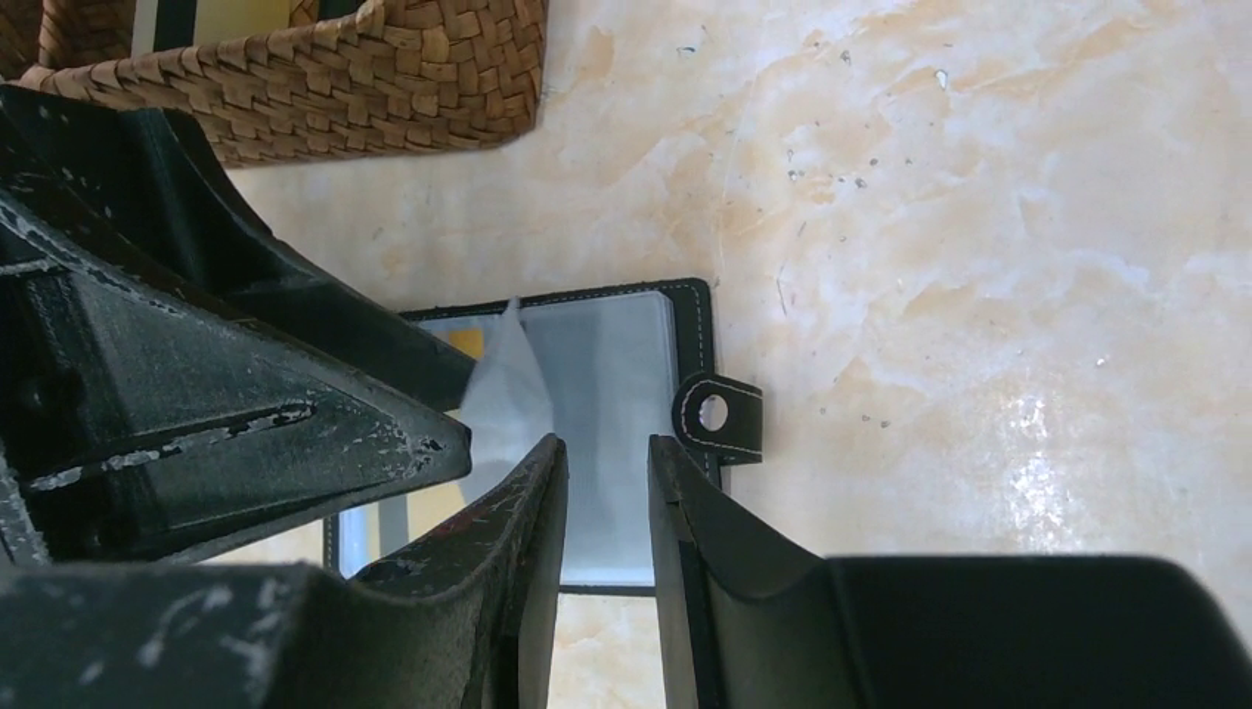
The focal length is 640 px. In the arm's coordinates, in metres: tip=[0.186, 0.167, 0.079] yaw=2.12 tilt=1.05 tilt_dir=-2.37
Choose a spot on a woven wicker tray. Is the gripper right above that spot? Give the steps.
Woven wicker tray: at (406, 77)
Spot straight below the gripper: (685, 448)
Offset right in the picture ~ -0.072 m
Offset up in the picture ~ 0.113 m
Picture right, in the arm's axes = (cos(yaw), sin(yaw)) = (cos(2.12), sin(2.12)) = (-0.522, 0.853)
Picture up, in the arm's axes = (-sin(yaw), cos(yaw)) = (-0.853, -0.522)
Move = offset right * picture right + offset up * picture up = -0.072 * (-0.522, 0.853) + 0.113 * (-0.853, -0.522) = (-0.059, -0.120) m
New position = tip + move = (0.186, 0.167) + (-0.059, -0.120) = (0.127, 0.047) m
Distance to move = sqrt((-0.059)**2 + (-0.120)**2) = 0.134 m
Lined up (within 0.02 m)? 0.134 >= 0.02, so no
